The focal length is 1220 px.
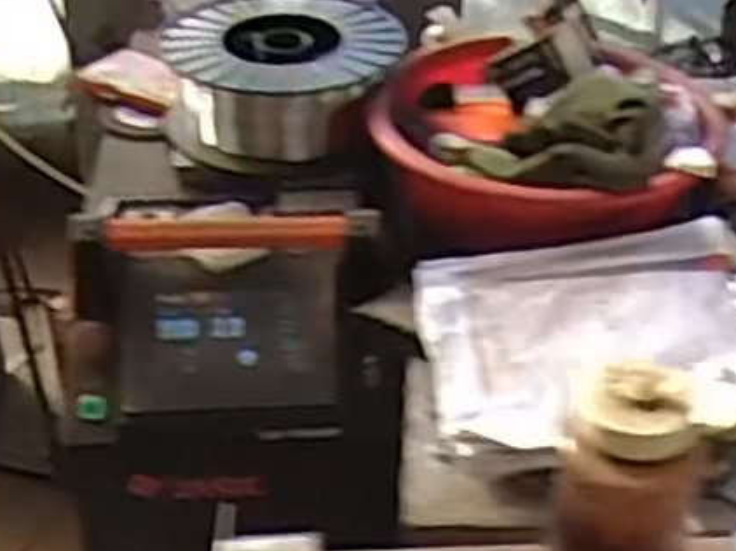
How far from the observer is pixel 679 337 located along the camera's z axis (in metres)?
1.064

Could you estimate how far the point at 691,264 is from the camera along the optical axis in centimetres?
113.1

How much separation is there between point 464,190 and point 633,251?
17.5 centimetres

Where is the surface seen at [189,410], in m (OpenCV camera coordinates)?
(-0.172, 0.131, 1.218)

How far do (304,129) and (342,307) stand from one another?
248 mm

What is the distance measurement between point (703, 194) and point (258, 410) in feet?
1.600

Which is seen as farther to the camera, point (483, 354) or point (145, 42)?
point (145, 42)

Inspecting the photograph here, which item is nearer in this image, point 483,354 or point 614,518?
point 614,518

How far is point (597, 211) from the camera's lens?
1.153 metres

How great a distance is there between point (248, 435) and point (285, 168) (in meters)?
0.286

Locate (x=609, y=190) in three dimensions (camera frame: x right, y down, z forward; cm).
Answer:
(23.2, -8.1, 115.8)

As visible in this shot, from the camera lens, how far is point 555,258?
1138 millimetres

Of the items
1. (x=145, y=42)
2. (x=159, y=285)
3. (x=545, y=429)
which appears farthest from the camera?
(x=145, y=42)

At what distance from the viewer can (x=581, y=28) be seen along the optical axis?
53.67 inches

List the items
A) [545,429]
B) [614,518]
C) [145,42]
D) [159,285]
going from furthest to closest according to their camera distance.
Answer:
[145,42], [159,285], [545,429], [614,518]

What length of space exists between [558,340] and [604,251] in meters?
0.114

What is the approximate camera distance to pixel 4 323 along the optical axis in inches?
88.69

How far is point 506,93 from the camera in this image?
139.1 cm

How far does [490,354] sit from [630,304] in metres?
0.136

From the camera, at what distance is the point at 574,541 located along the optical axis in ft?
2.247

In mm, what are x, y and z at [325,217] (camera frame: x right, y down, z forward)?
(-41, -58, 1216)

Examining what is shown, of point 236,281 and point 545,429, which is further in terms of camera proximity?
point 236,281

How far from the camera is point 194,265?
4.009 ft
